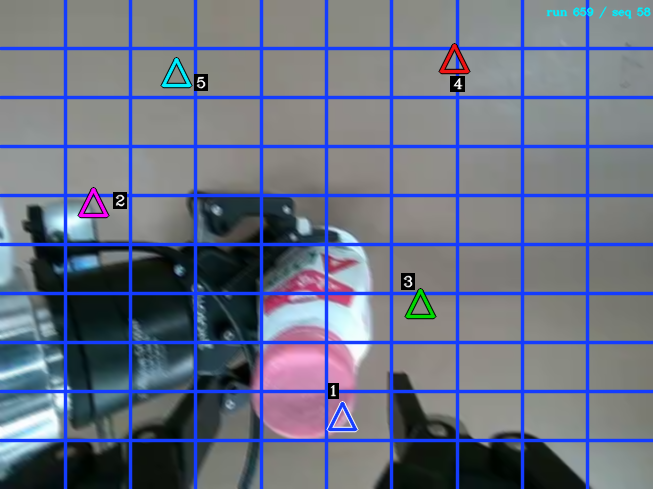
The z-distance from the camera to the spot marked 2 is 0.341 m.
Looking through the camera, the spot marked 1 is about 0.150 m away.
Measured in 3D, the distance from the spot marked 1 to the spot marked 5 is 0.293 m.
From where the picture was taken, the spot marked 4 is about 0.305 m away.
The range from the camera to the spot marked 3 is 0.347 m.
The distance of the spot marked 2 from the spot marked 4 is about 0.323 m.
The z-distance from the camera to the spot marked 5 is 0.316 m.
